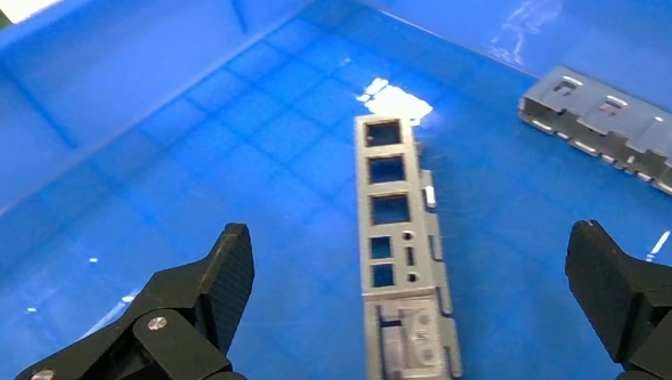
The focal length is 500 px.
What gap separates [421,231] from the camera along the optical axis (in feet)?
0.649

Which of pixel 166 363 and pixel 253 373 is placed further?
pixel 253 373

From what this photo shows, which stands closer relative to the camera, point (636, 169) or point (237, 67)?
point (636, 169)

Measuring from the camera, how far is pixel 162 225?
25.6cm

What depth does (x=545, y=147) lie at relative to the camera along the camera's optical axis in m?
0.247

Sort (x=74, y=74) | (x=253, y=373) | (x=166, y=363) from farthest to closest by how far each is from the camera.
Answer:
(x=74, y=74), (x=253, y=373), (x=166, y=363)

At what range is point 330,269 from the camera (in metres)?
0.227

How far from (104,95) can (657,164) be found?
28.5 cm

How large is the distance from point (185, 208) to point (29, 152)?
8.9 cm

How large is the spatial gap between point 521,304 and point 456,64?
0.155 meters

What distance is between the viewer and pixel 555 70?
25.4cm

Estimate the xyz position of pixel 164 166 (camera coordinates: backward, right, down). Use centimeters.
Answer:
(-28.1, -9.3, -1.3)

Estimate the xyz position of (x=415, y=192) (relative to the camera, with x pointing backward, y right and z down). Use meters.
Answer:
(-0.210, 0.034, 0.001)

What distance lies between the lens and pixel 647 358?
0.283 ft

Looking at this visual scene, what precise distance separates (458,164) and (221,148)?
5.09 inches

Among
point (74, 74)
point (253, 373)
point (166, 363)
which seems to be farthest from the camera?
point (74, 74)

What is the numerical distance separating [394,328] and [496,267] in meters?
0.061

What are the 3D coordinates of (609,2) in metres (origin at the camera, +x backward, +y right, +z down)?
(-0.218, 0.125, -0.085)

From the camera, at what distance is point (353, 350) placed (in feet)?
0.664

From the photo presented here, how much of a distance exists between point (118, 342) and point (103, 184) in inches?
7.62

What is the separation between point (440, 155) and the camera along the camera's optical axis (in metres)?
0.256

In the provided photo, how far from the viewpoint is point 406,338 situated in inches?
6.94

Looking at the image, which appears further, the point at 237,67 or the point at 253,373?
the point at 237,67
